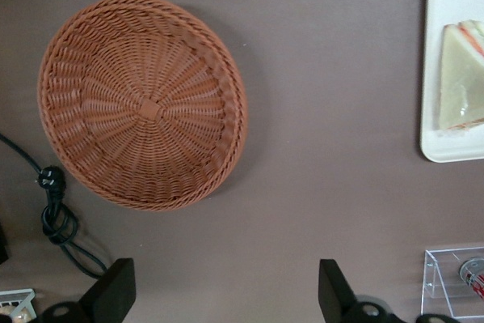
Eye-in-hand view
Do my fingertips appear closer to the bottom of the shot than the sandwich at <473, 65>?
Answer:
Yes.
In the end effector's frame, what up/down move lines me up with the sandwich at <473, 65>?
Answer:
Shift 0.138 metres up.
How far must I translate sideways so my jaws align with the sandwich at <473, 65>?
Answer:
I'd say 0.313 metres right.
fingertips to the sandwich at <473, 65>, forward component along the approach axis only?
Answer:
0.283 metres more.
